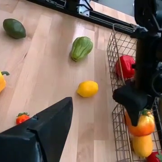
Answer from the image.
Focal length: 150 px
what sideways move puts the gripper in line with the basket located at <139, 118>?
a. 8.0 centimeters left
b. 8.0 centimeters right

b

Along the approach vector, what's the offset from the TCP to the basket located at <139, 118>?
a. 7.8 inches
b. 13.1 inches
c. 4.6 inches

a

